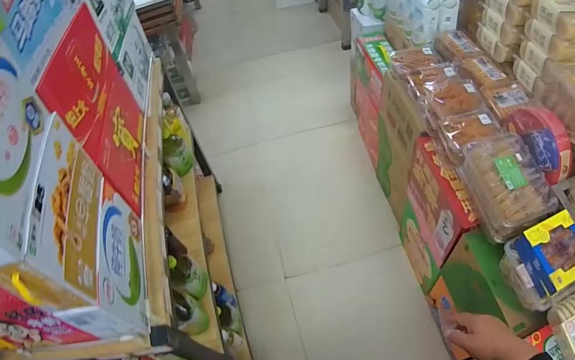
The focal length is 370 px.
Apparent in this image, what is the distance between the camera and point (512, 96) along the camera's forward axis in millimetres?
927

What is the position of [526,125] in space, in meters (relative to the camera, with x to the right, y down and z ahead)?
(0.678, -0.146, 0.878)

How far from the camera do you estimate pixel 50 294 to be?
44.4 centimetres

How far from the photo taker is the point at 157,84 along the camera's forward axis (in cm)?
111.3

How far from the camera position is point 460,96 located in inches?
37.38

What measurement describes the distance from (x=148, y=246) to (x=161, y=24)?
128.5cm

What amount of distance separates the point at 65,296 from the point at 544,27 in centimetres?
123.3

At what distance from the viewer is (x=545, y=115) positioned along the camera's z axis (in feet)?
2.458

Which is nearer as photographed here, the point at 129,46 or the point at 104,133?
the point at 104,133

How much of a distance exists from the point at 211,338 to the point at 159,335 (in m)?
0.313

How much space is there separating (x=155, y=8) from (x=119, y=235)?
1.356 meters

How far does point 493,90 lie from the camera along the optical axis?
0.952m

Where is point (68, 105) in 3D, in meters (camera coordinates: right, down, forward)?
(-0.408, -0.125, 0.578)

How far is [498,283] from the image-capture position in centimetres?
79.8

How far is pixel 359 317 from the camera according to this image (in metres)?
1.386

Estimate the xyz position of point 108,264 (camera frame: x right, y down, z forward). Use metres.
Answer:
(-0.322, 0.152, 0.587)

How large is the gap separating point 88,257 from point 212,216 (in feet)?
3.357

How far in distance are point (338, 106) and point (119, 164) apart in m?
1.334

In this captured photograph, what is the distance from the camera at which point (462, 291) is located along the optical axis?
94.4 cm
